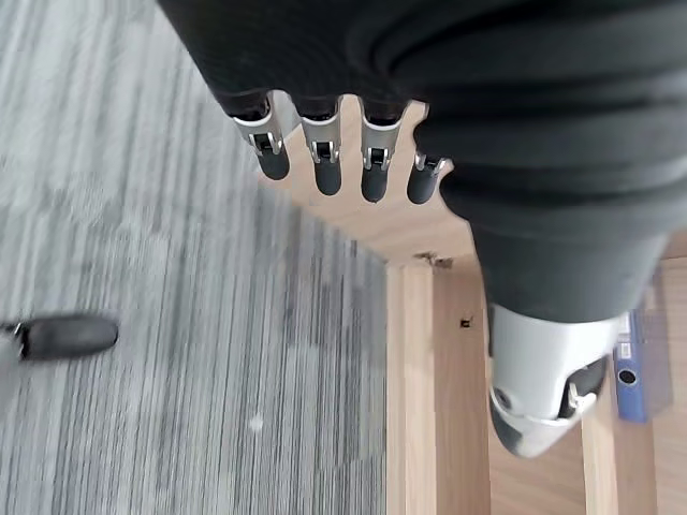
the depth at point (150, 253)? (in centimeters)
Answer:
~54.3cm
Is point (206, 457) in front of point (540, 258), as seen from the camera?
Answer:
no
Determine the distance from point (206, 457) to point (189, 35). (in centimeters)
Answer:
~64.6cm
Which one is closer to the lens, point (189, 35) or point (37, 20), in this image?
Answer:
point (189, 35)
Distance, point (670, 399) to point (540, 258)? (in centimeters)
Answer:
~87.9cm
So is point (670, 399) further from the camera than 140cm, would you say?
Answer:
no
